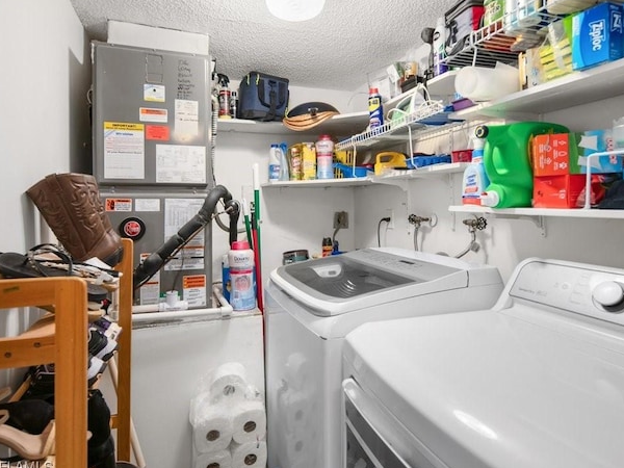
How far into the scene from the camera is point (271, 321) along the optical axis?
1.79m

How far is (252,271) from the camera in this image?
2.06m

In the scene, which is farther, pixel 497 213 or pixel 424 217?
pixel 424 217

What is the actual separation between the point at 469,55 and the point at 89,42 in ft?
6.81

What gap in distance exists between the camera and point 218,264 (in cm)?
262

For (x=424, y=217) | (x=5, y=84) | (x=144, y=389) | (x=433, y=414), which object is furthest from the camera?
(x=424, y=217)

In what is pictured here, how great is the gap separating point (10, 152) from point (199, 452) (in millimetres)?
1473

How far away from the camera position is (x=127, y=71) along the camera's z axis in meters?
1.78

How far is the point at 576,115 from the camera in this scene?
1.33 metres

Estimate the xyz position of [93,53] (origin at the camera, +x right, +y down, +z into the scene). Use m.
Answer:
(-1.08, -0.89, 1.75)

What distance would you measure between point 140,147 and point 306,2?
1.05 m

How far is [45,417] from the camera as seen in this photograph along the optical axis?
2.67 feet

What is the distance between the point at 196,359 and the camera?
1.91 meters

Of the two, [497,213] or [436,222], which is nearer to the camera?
[497,213]

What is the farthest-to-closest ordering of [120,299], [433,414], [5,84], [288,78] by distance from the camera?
[288,78] → [120,299] → [5,84] → [433,414]

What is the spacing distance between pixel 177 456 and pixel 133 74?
197 centimetres

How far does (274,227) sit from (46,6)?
180 centimetres

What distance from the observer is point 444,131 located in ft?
6.55

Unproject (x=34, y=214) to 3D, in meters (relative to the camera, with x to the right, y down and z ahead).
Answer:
(-1.04, -0.07, 1.33)

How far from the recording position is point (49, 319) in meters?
0.89

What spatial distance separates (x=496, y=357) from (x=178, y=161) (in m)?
1.67

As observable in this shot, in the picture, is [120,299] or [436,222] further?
[436,222]

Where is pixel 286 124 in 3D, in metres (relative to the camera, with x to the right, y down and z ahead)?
(-0.17, -0.73, 2.39)
